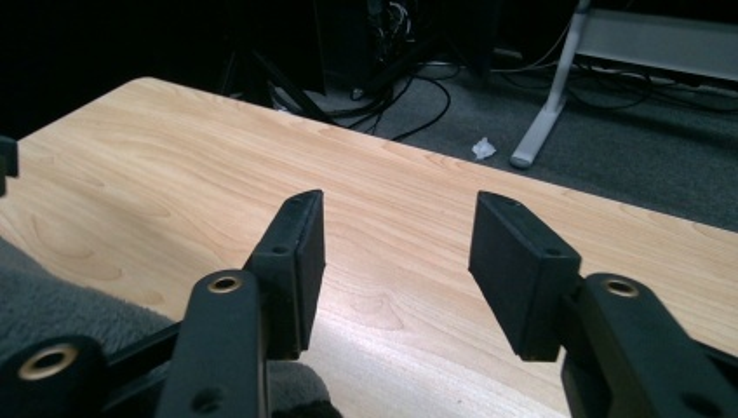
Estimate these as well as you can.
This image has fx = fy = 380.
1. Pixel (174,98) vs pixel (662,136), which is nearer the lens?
I'd say pixel (174,98).
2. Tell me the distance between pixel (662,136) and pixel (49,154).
Roughly 1.66 m in a straight line.
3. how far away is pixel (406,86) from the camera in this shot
It's 1.71 m away.
